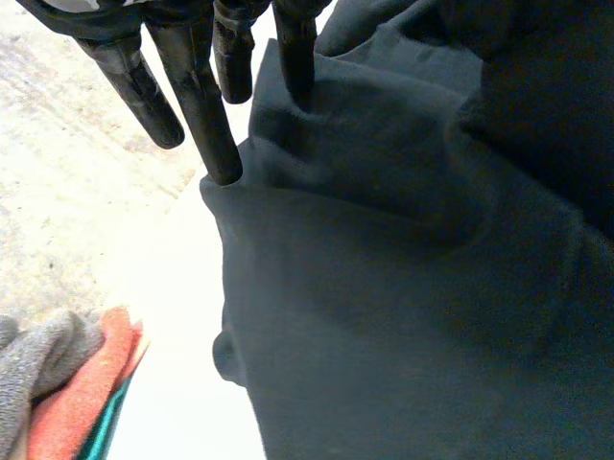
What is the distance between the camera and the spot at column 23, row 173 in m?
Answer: 0.556
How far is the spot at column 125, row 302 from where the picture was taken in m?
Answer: 0.505
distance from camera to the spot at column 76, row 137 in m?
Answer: 0.589
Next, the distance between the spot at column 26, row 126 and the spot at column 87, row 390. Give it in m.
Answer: 0.452
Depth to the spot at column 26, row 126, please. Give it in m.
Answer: 0.554
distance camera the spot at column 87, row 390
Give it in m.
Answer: 0.301
